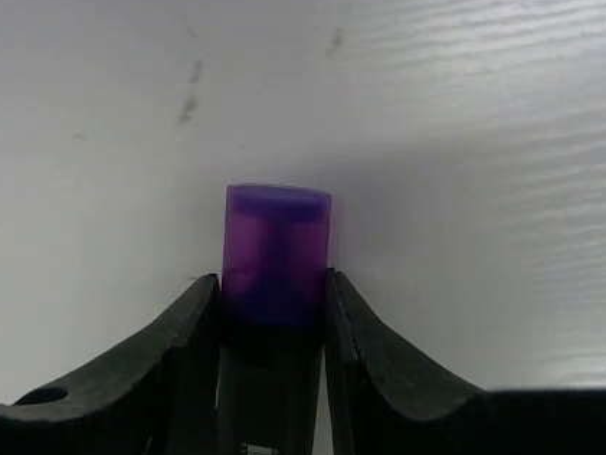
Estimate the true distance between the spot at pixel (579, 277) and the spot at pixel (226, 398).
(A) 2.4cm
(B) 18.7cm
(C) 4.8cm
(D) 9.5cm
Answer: (D)
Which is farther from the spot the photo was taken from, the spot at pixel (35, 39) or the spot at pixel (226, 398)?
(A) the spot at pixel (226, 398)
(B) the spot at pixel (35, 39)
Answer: (B)
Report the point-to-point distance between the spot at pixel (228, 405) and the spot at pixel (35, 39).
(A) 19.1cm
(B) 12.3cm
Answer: (B)
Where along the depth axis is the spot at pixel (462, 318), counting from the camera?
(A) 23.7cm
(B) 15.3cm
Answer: (B)
